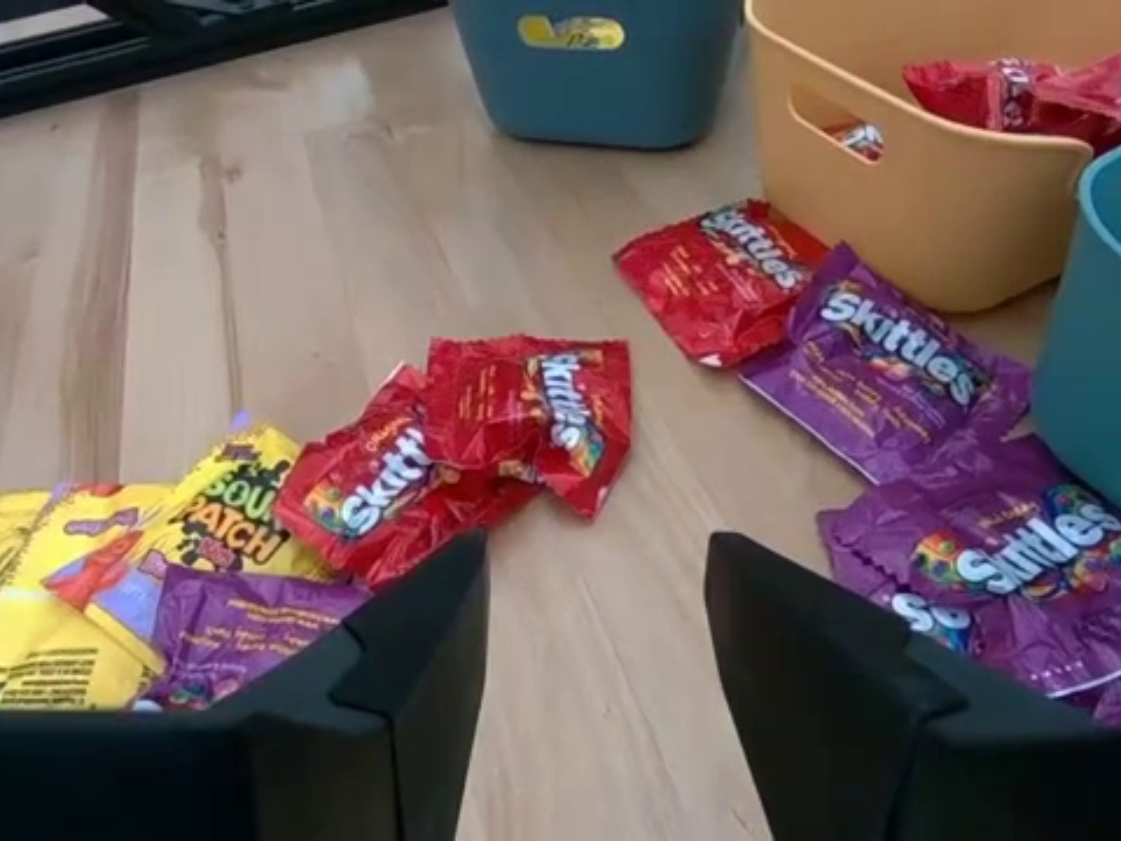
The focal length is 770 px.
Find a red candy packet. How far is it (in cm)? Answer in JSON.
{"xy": [718, 269], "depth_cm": 29.0}
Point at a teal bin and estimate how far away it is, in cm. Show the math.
Position in the image: (599, 71)
Endpoints: (475, 74), (725, 74)
Apparent span = 725 - 475 = 250 px
True span: about 11.6 cm
Depth = focal length * true span / apparent span = 770 * 11.6 / 250 = 35.7 cm
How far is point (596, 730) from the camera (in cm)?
19.4
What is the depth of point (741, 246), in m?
0.296
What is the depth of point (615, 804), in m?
0.182
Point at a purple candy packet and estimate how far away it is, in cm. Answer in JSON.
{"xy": [998, 540], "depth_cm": 20.0}
